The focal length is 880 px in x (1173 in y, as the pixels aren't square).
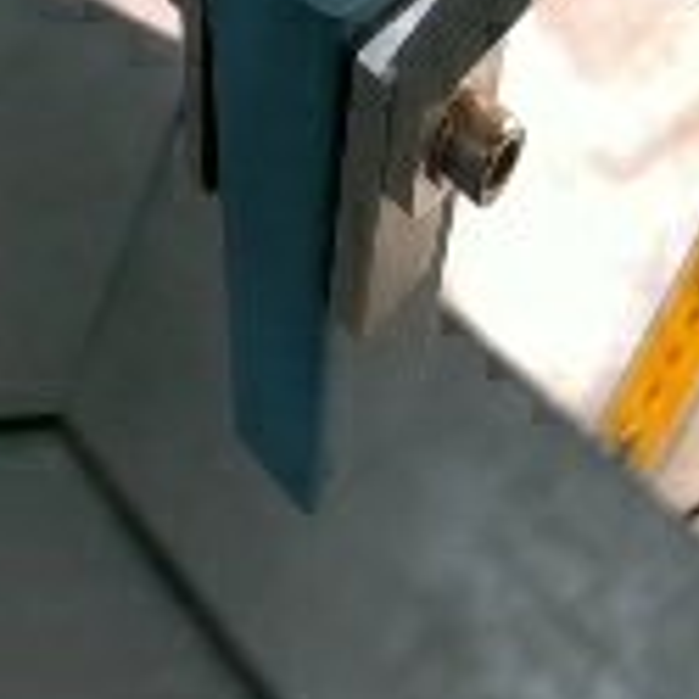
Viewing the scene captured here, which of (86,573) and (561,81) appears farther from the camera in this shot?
(561,81)

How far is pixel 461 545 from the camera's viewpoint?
46.4 centimetres

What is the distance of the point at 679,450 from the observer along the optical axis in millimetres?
571

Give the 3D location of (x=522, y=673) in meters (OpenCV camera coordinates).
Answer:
(0.083, 0.118, 0.434)

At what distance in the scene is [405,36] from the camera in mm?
114

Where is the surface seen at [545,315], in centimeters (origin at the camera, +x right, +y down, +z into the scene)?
(12.9, -1.6, 60.5)

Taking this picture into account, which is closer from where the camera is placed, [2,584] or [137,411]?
[2,584]

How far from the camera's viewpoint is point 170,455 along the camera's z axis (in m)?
0.489

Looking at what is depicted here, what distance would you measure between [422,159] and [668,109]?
52.4cm

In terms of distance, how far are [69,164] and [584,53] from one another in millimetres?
344

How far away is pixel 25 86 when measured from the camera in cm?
49.5

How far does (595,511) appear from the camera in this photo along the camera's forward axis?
0.475 meters

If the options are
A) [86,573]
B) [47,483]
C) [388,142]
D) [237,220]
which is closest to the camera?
[388,142]

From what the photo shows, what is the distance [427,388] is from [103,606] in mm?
204

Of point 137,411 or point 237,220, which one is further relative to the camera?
point 137,411

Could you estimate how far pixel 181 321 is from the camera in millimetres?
530

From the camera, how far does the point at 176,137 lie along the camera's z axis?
60.7 cm

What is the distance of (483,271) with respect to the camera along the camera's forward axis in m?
0.623

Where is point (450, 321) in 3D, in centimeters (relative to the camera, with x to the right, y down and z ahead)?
(5.8, -1.2, 53.1)

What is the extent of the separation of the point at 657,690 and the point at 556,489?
9.0 centimetres

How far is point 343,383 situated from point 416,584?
297 mm

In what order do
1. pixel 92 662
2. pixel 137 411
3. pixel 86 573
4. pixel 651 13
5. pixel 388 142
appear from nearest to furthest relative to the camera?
pixel 388 142
pixel 92 662
pixel 86 573
pixel 137 411
pixel 651 13

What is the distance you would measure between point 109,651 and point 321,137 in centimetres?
31.6
